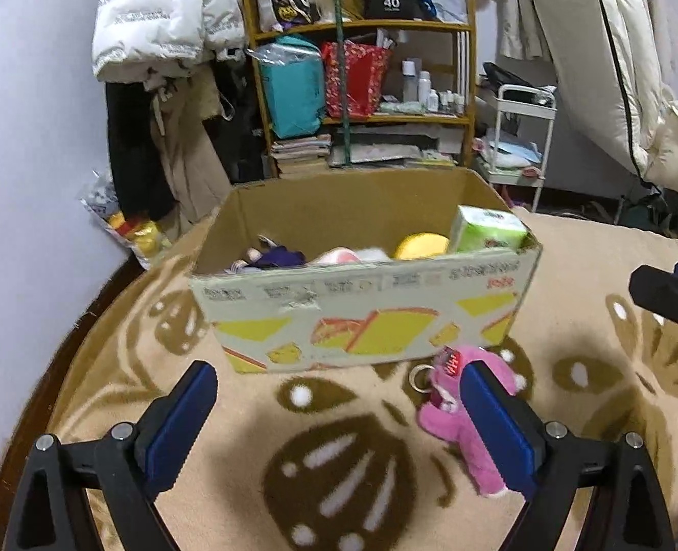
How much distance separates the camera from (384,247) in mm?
346

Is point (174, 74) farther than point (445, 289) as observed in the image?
Yes

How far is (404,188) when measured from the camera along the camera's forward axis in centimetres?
30.5

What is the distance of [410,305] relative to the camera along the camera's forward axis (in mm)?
209

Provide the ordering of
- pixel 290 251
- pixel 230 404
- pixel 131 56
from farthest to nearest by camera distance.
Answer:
pixel 131 56 → pixel 290 251 → pixel 230 404

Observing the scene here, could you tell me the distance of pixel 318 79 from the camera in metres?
0.82

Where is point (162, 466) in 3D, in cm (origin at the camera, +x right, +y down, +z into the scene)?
(-4.6, 4.9, 6.1)

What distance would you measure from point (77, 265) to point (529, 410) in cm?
121.0

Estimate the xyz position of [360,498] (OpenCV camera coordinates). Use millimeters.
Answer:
(15, 155, 179)

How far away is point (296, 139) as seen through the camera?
3.151 ft

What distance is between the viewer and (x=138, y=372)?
0.27 m

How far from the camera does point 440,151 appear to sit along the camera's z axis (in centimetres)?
102.7

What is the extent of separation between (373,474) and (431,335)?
115 millimetres

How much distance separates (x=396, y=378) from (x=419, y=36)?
3.982 feet

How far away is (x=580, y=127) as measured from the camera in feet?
2.50

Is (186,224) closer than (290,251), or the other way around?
(290,251)

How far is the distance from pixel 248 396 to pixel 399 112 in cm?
96.4
